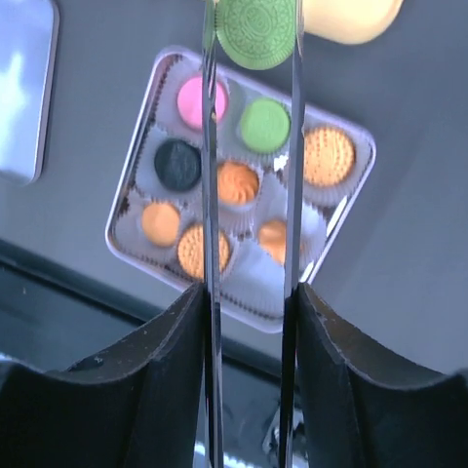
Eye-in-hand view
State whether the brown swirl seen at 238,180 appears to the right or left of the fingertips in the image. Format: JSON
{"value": "left"}
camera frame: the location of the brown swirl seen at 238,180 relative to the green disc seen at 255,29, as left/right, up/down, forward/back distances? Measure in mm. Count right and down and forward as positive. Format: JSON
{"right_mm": -18, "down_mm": 30, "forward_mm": 187}
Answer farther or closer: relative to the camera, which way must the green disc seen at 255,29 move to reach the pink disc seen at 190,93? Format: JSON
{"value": "farther"}
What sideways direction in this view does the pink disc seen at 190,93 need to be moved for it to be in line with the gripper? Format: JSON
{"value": "right"}
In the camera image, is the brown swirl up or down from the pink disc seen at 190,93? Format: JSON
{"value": "down"}
